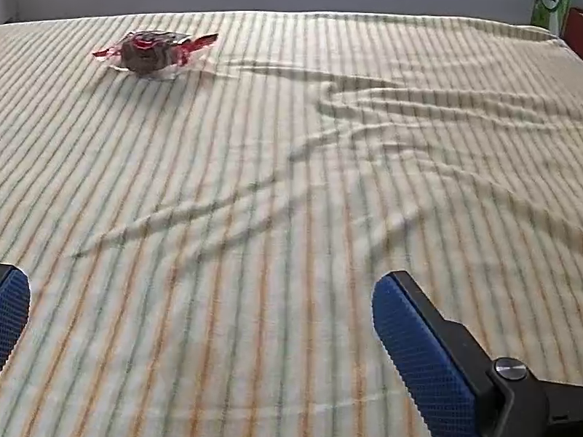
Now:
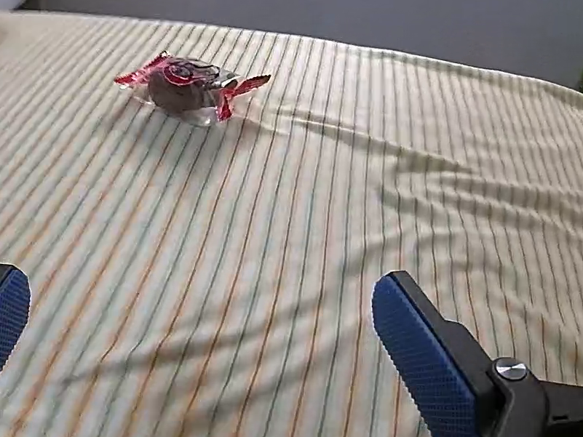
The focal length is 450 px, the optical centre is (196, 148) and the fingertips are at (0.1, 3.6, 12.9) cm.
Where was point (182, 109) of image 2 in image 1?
[151, 70]
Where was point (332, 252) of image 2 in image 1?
[281, 148]
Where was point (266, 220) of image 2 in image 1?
[225, 134]
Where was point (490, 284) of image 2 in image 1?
[420, 158]
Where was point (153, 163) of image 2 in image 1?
[131, 109]
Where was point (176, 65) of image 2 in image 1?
[141, 35]
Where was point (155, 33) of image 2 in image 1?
[122, 22]
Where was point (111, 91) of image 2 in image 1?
[91, 65]
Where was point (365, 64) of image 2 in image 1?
[299, 23]
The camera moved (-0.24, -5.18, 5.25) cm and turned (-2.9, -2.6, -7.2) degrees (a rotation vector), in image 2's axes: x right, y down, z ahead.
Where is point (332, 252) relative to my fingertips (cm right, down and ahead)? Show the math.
Match in image 1: (281, 148)
Lens distortion: small
With the camera's turn undone = (281, 148) rotated by (2.9, 2.6, 7.2) degrees = (303, 137)
Parallax in y = 137 - 252 = -115 px
Pixels from centre = 137 - 148 = -11 px
Depth = (focal length * move down - pixels from centre * move ahead) / parallax = (450 * (-5.18) - (-11) * 5.25) / (-115) = (-2331 - (-57.75)) / (-115) = -2273.25 / (-115) = 19.8 cm
Right of the camera: about 6.3 cm
Down from the camera: about 4.8 cm
Offset = (right, down, depth) - fingertips = (6.3, 4.8, 19.8) - (0.1, 3.6, 12.9) = (6.2, 1.2, 6.9) cm
Between the fingers? no
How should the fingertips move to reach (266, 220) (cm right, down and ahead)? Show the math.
Match in image 1: (225, 134)
Lens distortion: small
With the camera's turn undone = (225, 134) rotated by (2.9, 2.6, 7.2) degrees = (249, 116)
Parallax in y = 116 - 220 = -104 px
Pixels from centre = 116 - 148 = -32 px
Depth = (focal length * move down - pixels from centre * move ahead) / parallax = (450 * (-5.18) - (-32) * 5.25) / (-104) = (-2331 - (-168)) / (-104) = -2163 / (-104) = 20.8 cm
Right of the camera = (x - centre x) * depth / focal length = (266 - 196) * 20.8 / 450 = 3.2 cm
Down from the camera = (y - centre y) * depth / focal length = (220 - 148) * 20.8 / 450 = 3.3 cm
Offset = (right, down, depth) - fingertips = (3.2, 3.3, 20.8) - (0.1, 3.6, 12.9) = (3.1, -0.3, 7.9) cm
Between the fingers? no
